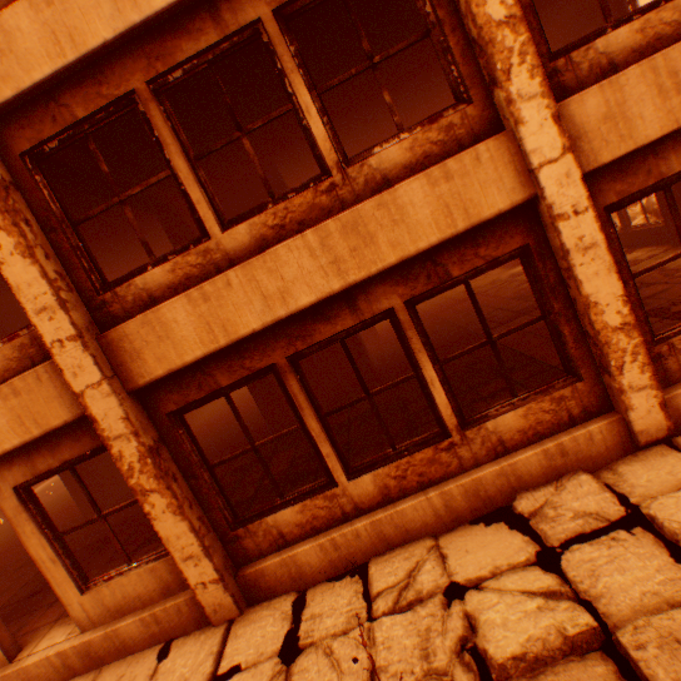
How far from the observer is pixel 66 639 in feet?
16.1

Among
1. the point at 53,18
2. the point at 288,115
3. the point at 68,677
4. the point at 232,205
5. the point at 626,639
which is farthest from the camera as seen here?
the point at 232,205

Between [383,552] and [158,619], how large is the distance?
282cm

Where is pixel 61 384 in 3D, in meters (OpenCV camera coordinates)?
(-2.98, 0.48, 4.25)

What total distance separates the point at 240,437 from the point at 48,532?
570 centimetres

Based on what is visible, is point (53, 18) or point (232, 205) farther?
point (232, 205)

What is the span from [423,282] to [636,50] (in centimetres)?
284

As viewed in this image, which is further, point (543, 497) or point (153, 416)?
point (153, 416)

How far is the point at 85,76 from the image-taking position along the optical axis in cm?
391

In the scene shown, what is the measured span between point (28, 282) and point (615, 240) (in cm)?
587

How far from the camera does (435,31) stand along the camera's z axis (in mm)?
3838

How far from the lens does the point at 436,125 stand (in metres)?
3.91

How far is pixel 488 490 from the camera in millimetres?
4338

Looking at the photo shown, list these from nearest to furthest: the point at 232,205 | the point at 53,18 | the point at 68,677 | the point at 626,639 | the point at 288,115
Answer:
the point at 626,639
the point at 53,18
the point at 68,677
the point at 288,115
the point at 232,205

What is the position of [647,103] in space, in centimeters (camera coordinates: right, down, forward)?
(281, -217, 372)

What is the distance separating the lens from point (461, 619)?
10.5 feet

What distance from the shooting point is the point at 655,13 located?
373 cm

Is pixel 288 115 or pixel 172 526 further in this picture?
pixel 288 115

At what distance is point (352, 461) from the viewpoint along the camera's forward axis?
19.7ft

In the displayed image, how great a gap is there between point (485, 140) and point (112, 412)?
462cm

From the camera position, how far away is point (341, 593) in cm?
411

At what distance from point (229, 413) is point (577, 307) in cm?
1237

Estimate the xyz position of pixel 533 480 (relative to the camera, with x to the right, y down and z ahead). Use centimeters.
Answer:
(208, 150, 431)
